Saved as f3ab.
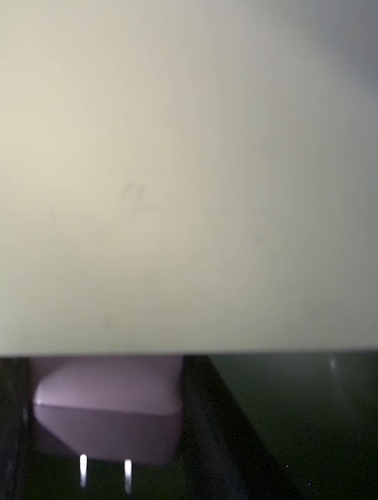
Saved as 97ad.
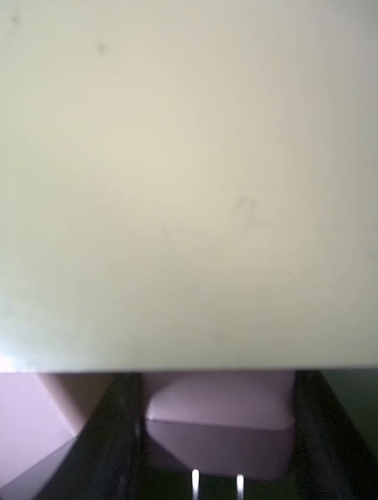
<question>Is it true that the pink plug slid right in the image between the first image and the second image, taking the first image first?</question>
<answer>yes</answer>
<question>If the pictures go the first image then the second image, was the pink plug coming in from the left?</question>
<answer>yes</answer>
